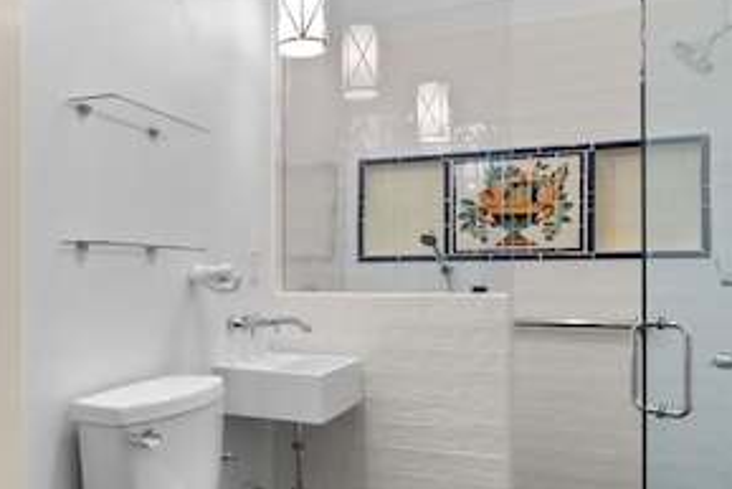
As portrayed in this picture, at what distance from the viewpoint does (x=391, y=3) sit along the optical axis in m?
3.33

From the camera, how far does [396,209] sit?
8.86ft

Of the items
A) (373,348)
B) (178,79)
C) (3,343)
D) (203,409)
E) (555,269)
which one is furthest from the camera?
(555,269)

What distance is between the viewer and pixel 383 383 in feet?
8.06

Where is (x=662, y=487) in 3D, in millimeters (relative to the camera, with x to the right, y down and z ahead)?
(677, 575, 1843)

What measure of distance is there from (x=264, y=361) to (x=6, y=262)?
117 cm

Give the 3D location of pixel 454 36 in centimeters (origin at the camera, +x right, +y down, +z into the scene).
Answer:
(29, -72, 271)

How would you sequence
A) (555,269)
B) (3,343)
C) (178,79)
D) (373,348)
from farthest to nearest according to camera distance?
(555,269)
(373,348)
(178,79)
(3,343)

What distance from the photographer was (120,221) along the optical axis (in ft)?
5.63

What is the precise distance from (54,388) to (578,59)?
93.3 inches

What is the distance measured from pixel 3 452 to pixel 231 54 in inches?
56.4

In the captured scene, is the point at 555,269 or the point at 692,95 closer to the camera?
the point at 692,95

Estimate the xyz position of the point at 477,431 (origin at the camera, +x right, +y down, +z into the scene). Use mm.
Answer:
(326, 582, 2340)

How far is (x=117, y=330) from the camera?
5.52 feet

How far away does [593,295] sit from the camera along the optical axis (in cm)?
293

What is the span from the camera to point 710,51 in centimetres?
210

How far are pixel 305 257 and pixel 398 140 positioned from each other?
0.54m

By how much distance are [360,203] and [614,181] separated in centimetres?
96

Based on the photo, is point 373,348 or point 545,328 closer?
point 373,348

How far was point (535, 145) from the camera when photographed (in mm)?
3024

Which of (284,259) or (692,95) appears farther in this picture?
(284,259)

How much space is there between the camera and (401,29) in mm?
2768

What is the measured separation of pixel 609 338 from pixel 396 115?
115 centimetres
